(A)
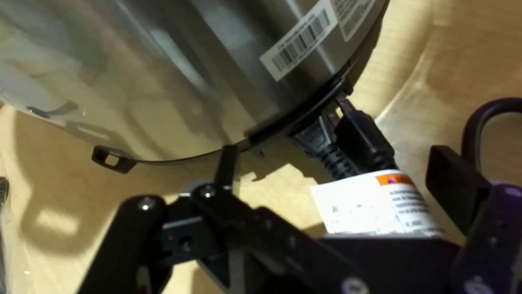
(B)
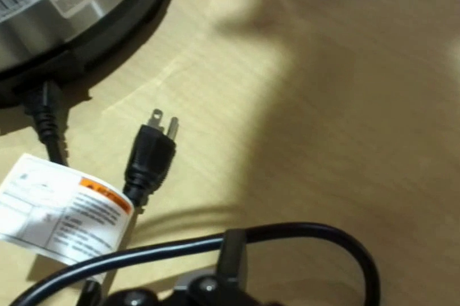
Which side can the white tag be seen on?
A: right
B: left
B
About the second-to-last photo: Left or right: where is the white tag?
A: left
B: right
B
